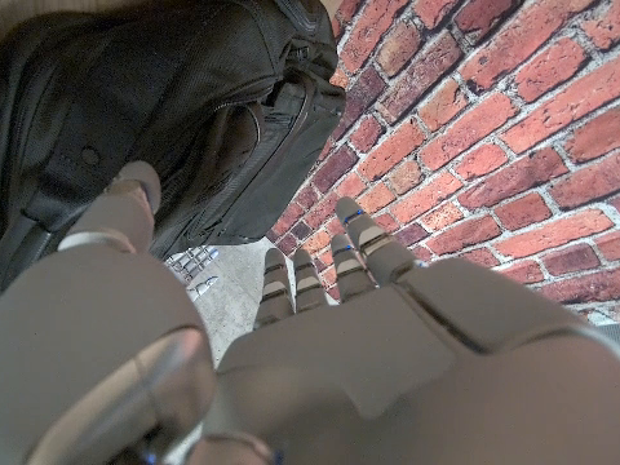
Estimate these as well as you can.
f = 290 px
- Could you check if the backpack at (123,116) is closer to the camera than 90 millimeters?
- nope
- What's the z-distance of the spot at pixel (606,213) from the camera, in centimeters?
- around 61.4 centimeters
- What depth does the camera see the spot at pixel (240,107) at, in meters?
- around 0.218 meters
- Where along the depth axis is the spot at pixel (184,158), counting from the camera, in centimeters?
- around 18.9 centimeters
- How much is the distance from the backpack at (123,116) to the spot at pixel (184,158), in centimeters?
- around 4.8 centimeters
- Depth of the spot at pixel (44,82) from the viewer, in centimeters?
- around 16.5 centimeters
